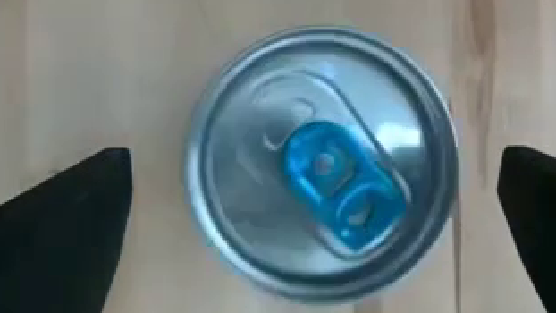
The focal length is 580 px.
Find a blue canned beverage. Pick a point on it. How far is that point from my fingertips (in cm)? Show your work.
Where the fingertips would meet: at (331, 178), depth ≈ 10.9 cm
Blue canned beverage: at (322, 161), depth ≈ 10.9 cm
Ahead = object depth − fingertip depth = 10.9 − 10.9 = 0.0 cm
Right of the fingertips ≈ -0.2 cm
Down from the fingertips ≈ -0.3 cm
Total distance = √(ahead² + right² + down²) = √(0.0² + (-0.2)² + (-0.3)²) = 0.4 cm
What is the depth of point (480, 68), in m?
0.251
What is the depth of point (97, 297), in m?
0.092
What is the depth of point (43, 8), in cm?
23.6
